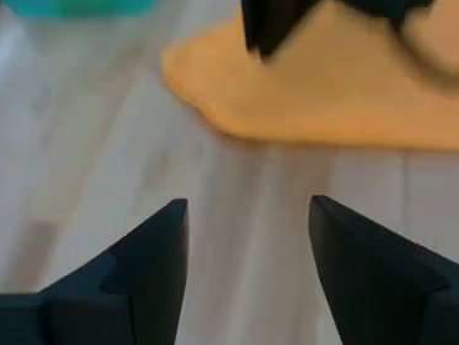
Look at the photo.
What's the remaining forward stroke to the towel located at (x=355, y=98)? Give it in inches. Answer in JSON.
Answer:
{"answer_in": 6.8}
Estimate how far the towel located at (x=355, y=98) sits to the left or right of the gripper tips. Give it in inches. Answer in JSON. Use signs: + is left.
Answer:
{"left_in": -3.5}
